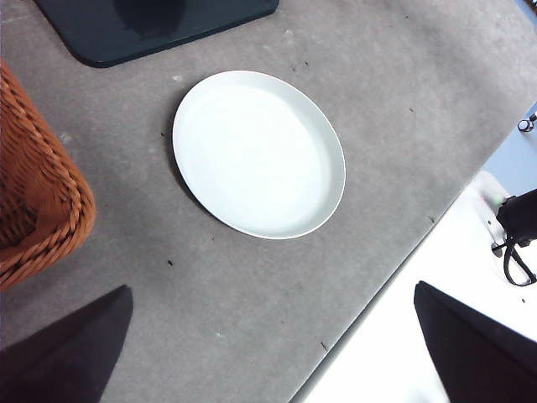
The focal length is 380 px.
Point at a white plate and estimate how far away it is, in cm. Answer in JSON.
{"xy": [258, 150], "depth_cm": 39.8}
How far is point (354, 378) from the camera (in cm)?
35.7
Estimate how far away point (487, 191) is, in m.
0.542
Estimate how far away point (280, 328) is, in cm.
34.4
